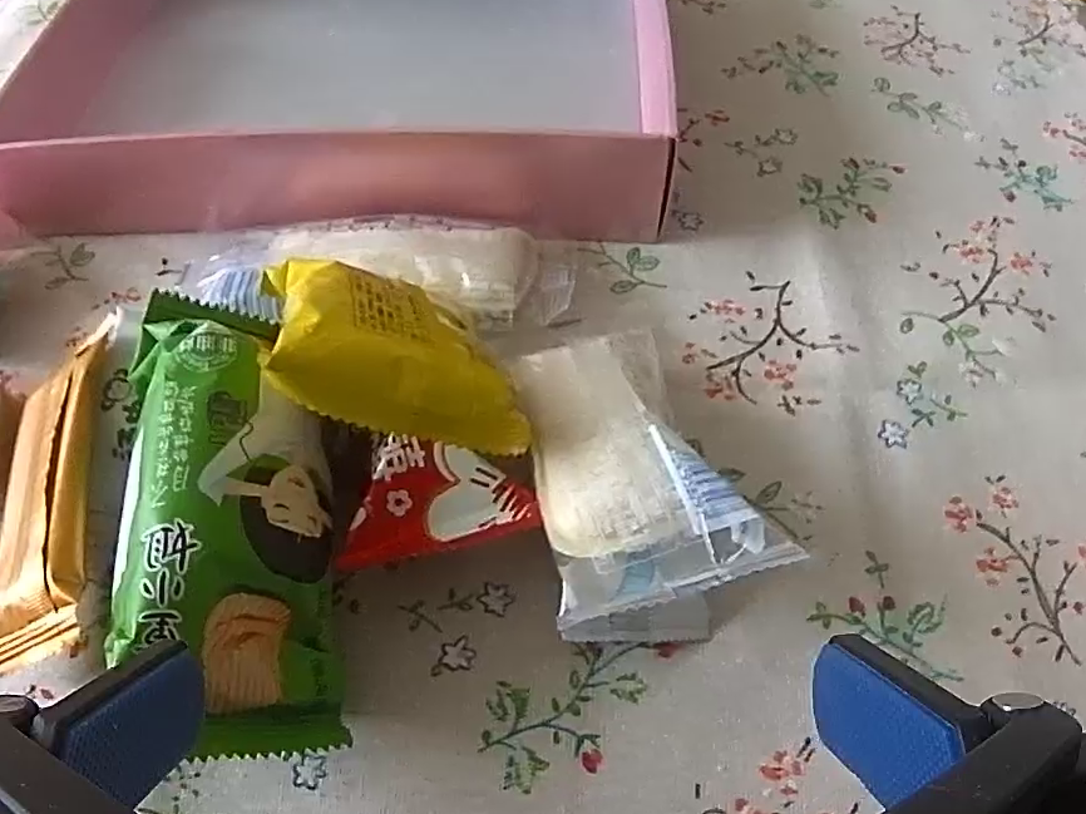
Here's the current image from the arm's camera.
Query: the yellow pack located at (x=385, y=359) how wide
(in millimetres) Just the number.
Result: 55
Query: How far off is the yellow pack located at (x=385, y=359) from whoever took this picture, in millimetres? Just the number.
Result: 201
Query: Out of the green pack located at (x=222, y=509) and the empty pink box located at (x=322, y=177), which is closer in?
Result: green pack
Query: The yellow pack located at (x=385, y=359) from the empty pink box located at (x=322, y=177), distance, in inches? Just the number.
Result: 4.6
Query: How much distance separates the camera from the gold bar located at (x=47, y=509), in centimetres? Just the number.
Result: 21.6
